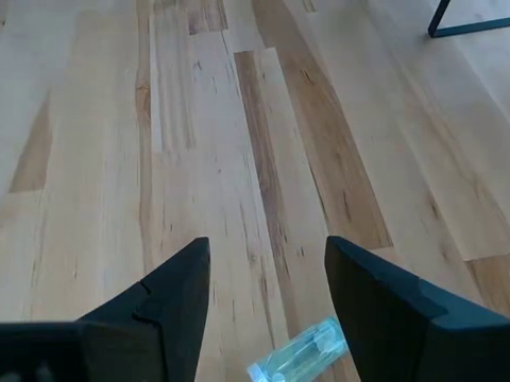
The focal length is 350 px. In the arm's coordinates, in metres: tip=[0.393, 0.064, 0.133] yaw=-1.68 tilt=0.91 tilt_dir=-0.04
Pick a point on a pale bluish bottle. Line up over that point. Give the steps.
Pale bluish bottle: pixel (295, 362)
Spot straight below the gripper: (275, 327)
Offset right in the picture ~ 0.011 m
Offset up in the picture ~ -0.022 m
Picture right, in the arm's axes = (cos(yaw), sin(yaw)) = (cos(-1.68), sin(-1.68)) = (-0.109, -0.994)
Picture up, in the arm's axes = (-sin(yaw), cos(yaw)) = (0.994, -0.109)
Move = offset right * picture right + offset up * picture up = 0.011 * (-0.109, -0.994) + (-0.022) * (0.994, -0.109) = (-0.023, -0.009) m
New position = tip + move = (0.393, 0.064) + (-0.023, -0.009) = (0.370, 0.055) m
Length of the move = sqrt((-0.023)**2 + (-0.009)**2) = 0.025 m
Lined up before moving (within 0.02 m)? 0.025 >= 0.02, so no
